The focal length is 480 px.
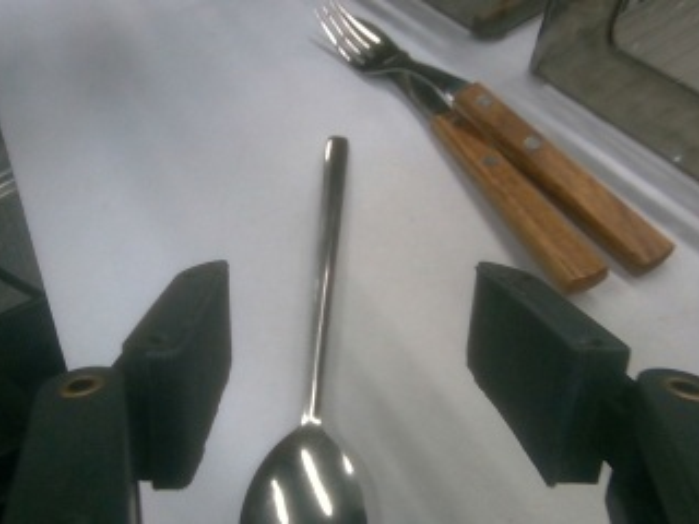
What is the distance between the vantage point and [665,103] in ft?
0.618

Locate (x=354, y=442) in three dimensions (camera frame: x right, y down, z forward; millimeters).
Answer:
(1, 57, 151)

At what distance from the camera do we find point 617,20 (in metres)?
0.187

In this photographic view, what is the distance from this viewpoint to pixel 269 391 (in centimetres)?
16.1

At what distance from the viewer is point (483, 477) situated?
145 mm

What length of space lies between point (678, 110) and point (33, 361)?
38.2 centimetres

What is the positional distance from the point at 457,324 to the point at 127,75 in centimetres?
22.5

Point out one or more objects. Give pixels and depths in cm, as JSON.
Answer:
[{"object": "steel spoon", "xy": [320, 328], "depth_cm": 17.1}]

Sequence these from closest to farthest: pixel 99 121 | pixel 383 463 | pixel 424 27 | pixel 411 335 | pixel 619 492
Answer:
pixel 619 492 < pixel 383 463 < pixel 411 335 < pixel 99 121 < pixel 424 27

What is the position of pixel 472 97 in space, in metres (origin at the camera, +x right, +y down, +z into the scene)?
(0.050, -0.068, 0.201)

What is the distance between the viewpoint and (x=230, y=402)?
159 millimetres

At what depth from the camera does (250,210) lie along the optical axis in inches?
7.98

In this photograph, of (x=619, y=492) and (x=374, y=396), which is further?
(x=374, y=396)

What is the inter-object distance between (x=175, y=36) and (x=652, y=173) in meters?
0.257

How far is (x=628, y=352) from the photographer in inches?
2.83

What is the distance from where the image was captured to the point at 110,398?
0.060 m

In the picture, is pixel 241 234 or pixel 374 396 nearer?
pixel 374 396
